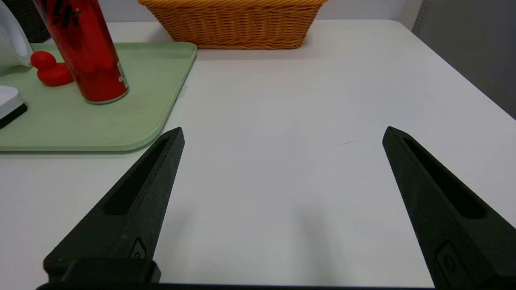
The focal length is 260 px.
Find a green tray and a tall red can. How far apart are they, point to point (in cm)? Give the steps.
Green tray: pixel (65, 124), depth ~ 30.0 cm
Tall red can: pixel (72, 17), depth ~ 26.1 cm
Offset across the image ~ 11.1 cm
Depth offset = 30.0 - 26.1 = 3.9 cm
Total distance = sqrt(offset across the image**2 + depth offset**2) = sqrt(11.1**2 + 3.9**2) = 11.8 cm
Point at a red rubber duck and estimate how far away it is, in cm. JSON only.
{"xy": [54, 75], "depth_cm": 35.4}
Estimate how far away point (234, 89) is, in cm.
35.7
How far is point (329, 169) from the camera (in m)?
0.246
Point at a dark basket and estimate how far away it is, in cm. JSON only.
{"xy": [29, 22], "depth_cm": 46.4}
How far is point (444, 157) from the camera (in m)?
0.255
